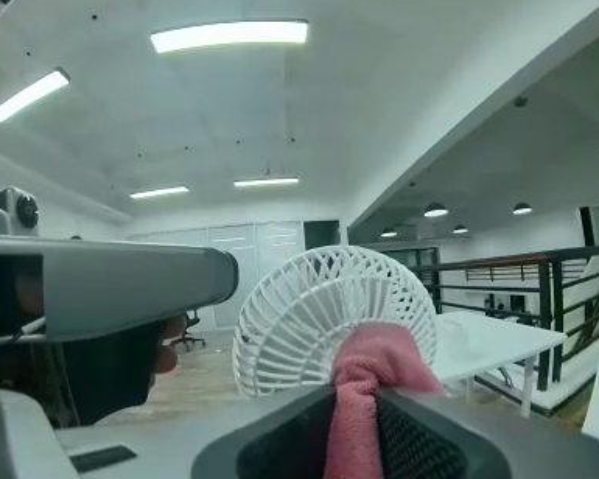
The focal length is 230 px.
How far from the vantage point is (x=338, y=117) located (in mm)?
3785

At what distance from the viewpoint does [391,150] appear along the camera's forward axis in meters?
2.89

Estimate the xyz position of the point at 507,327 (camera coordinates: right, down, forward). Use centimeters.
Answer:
(69.4, 29.3, 55.3)

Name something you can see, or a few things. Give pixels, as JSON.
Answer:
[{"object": "cloth", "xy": [349, 478]}]

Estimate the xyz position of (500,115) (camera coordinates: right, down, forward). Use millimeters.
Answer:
(2879, -2004, 2513)

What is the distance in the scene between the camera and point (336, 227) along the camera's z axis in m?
5.64

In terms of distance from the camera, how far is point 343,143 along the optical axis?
456.5 cm

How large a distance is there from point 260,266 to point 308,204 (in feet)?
5.88

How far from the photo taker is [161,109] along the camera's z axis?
10.899ft

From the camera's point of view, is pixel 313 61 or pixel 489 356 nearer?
pixel 489 356

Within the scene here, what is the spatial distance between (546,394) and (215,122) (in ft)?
16.86

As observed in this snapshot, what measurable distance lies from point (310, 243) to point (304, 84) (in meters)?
3.42

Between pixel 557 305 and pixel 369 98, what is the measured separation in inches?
142.92

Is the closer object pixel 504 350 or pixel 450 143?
pixel 504 350

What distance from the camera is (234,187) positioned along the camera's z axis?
5490 millimetres

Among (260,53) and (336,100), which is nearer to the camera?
(260,53)

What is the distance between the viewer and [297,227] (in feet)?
17.95

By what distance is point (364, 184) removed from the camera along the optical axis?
4132 millimetres
